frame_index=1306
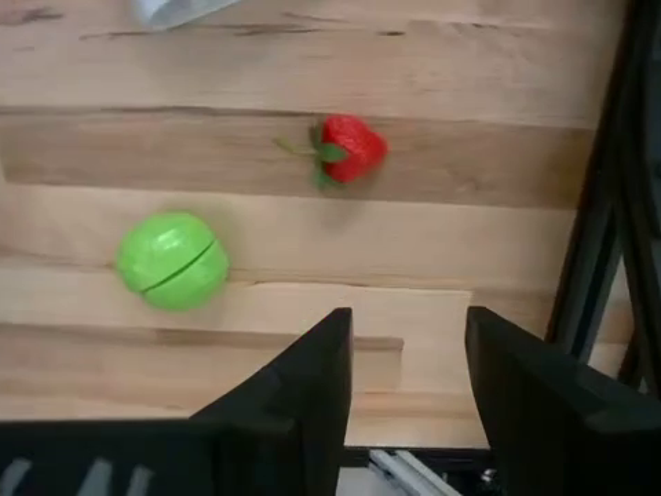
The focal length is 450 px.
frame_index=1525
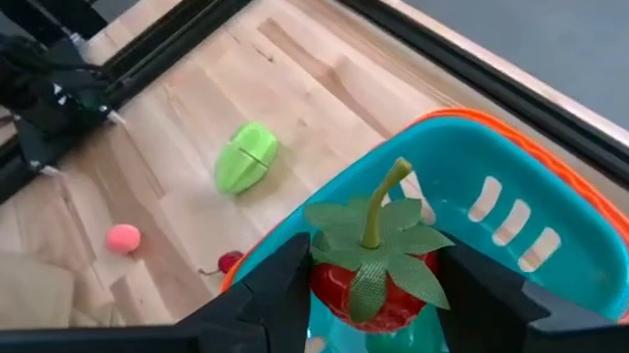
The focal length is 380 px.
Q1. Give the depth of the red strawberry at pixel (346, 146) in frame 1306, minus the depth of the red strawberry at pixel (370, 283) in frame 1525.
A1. 115 mm

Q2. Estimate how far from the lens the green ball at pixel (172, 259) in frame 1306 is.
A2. about 221 mm

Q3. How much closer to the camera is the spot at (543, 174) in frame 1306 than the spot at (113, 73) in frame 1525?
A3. 313 mm

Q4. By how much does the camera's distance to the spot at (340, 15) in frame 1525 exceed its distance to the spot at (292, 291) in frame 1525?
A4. about 397 mm

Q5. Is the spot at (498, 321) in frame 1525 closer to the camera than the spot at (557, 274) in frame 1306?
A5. yes

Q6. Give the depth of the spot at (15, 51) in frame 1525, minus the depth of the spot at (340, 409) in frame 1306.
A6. 370 mm

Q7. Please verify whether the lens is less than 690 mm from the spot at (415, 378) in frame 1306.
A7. yes

